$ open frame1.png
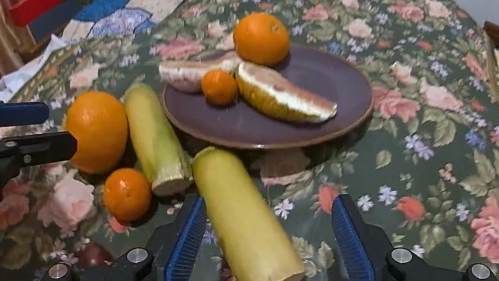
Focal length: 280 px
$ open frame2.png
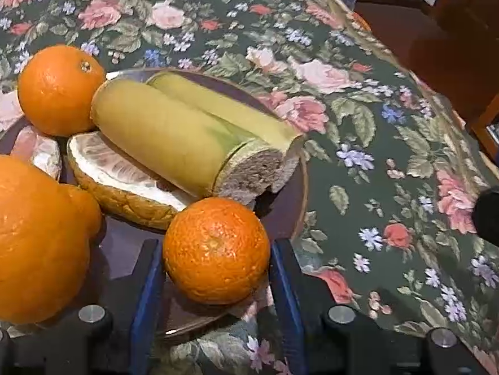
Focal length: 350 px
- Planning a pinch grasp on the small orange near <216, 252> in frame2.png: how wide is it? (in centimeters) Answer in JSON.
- {"answer_cm": 4}
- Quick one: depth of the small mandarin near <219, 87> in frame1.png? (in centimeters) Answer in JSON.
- {"answer_cm": 24}
